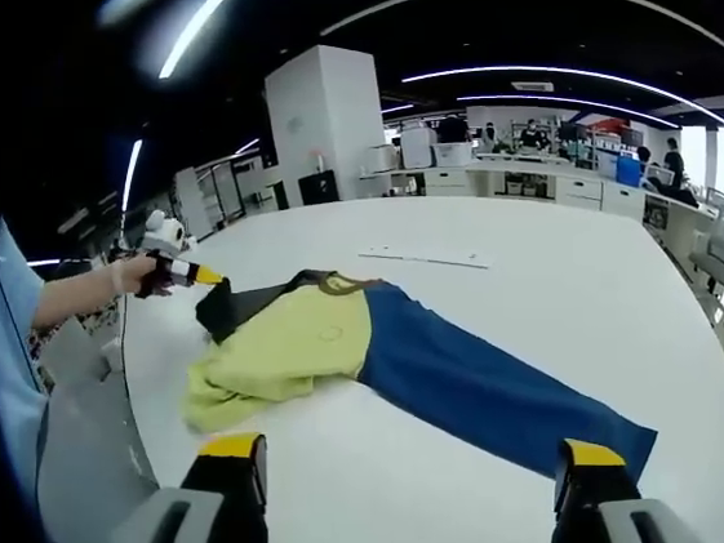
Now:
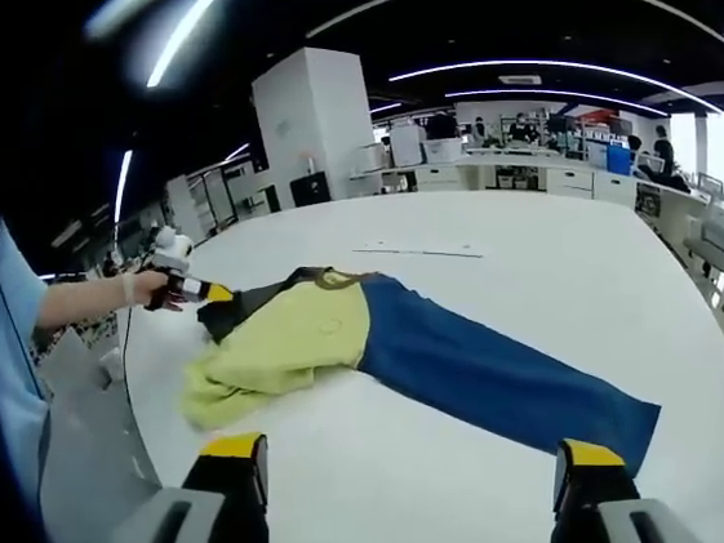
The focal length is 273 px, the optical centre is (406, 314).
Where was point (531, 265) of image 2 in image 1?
[536, 278]
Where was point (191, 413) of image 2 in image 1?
[190, 415]
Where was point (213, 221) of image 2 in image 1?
[221, 214]
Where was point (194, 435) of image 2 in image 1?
[192, 437]
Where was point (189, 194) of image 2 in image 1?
[197, 186]
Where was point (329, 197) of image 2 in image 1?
[337, 197]
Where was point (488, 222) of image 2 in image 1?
[495, 231]
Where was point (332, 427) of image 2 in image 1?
[329, 437]
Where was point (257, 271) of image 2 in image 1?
[261, 269]
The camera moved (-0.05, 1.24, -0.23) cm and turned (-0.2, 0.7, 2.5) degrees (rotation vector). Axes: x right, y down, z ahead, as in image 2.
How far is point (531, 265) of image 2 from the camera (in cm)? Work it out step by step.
In image 1: (536, 278)
Lens distortion: too large to triangulate
Estimated depth ≈ 41.6 cm
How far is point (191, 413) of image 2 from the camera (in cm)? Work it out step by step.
In image 1: (190, 415)
Lens distortion: too large to triangulate
Estimated depth ≈ 23.0 cm
